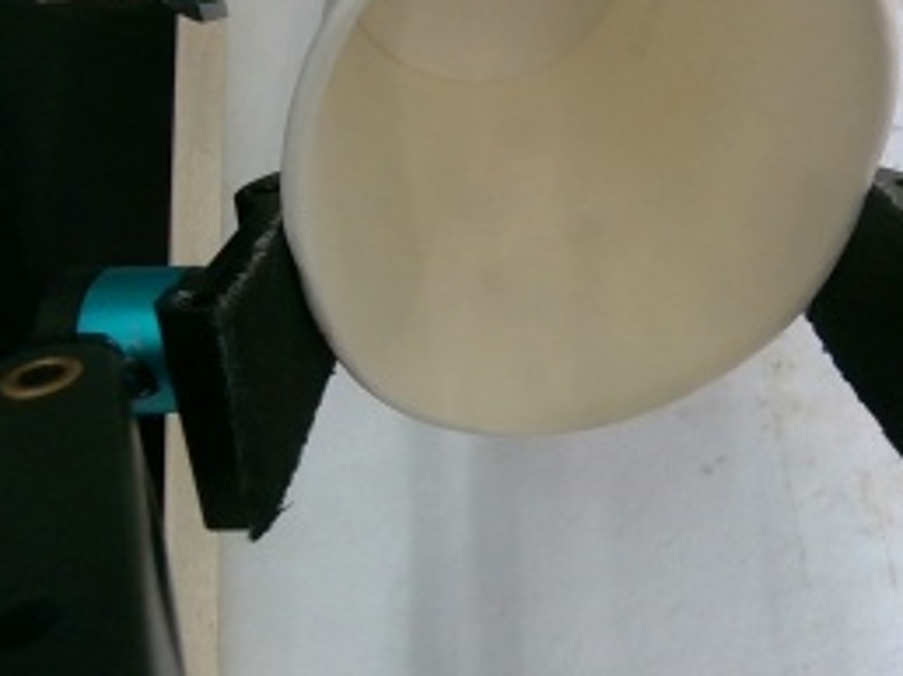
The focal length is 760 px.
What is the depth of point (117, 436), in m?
0.061
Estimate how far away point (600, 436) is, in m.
0.194
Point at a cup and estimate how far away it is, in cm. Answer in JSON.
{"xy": [589, 134], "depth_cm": 13.4}
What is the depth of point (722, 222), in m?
0.109
